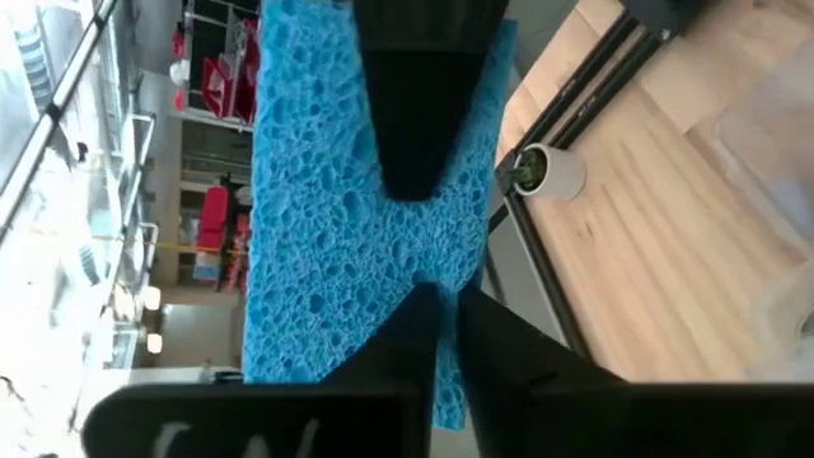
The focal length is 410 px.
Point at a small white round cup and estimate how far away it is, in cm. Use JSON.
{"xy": [547, 172], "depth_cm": 56.8}
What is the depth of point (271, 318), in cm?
10.8
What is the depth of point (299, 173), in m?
0.10
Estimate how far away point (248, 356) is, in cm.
11.0
